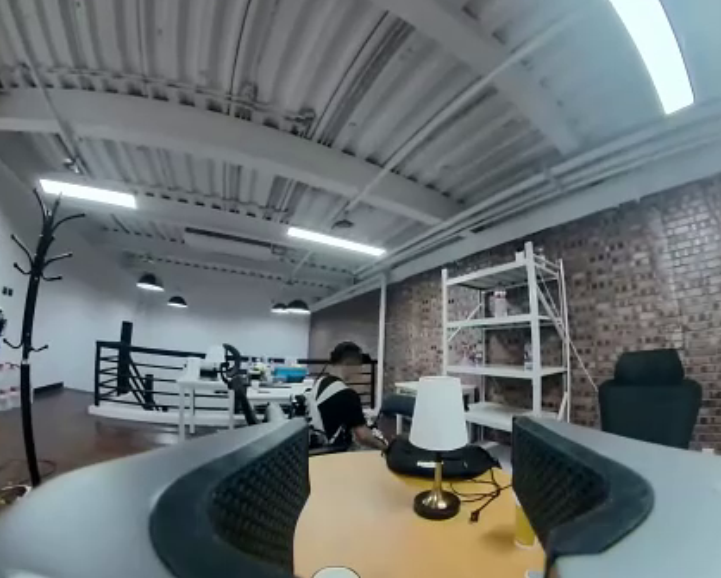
How far is pixel (245,138) away from pixel (606,409)? Measure in meters. Just the number.
3.04
Determine whether pixel (233,197) is located at a distance greater than 1 metre from the camera. Return a boolean.
True
Depth of pixel (319,506) from the viewer? Measure in meters. Just the number.
0.60
Now find how far pixel (513,268) is from pixel (233,197). Measure in meters. Just the number.
3.36
Give me the depth of pixel (606,409). Measure in meters. Just the number.
0.86
Please verify whether the lens is less than 2.6 metres from pixel (513,268). Return a boolean.
True
Which is nearer to the camera, would you say: pixel (395,152) or pixel (245,138)?
pixel (245,138)
Pixel (395,152) to pixel (319,506), how far? Measure in meters. Just the number.
2.57
